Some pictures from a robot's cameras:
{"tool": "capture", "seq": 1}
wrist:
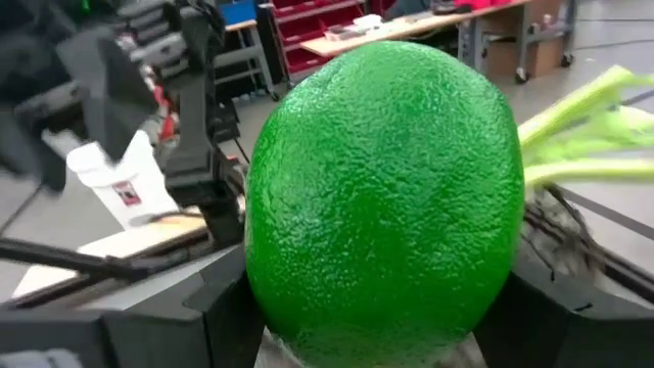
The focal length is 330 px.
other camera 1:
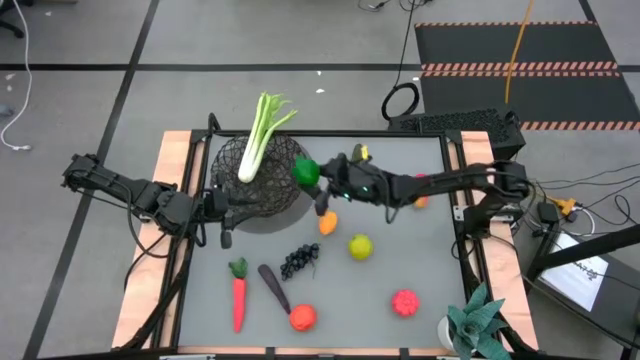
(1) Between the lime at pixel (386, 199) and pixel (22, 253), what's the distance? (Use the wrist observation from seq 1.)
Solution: 0.51 meters
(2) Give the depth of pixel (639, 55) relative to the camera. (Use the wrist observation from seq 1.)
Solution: 2.97 meters
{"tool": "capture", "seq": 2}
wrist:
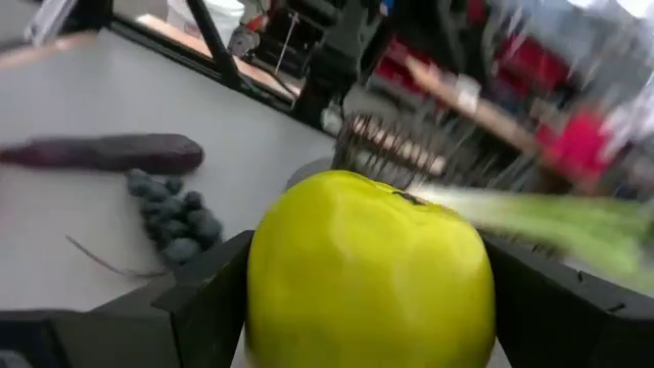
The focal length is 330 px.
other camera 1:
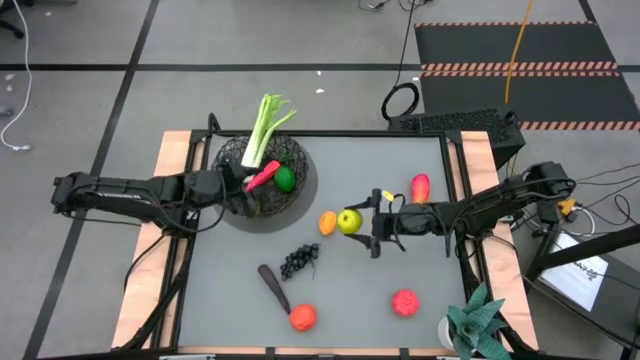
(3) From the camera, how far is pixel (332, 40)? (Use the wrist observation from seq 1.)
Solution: 2.45 meters
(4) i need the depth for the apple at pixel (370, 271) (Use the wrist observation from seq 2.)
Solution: 0.07 meters
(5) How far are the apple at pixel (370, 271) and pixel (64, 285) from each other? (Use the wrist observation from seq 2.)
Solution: 0.25 meters
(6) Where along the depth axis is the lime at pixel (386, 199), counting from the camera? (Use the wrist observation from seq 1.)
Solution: 0.06 meters
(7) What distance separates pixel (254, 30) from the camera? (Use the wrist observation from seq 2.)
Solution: 2.74 meters
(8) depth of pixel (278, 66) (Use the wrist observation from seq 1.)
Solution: 3.85 meters
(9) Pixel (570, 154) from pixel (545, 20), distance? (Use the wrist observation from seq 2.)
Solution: 2.23 meters
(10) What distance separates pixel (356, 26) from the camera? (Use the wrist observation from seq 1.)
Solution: 2.44 meters
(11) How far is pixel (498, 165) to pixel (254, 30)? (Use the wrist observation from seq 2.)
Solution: 2.54 meters
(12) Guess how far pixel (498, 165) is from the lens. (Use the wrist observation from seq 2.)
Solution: 3.17 meters
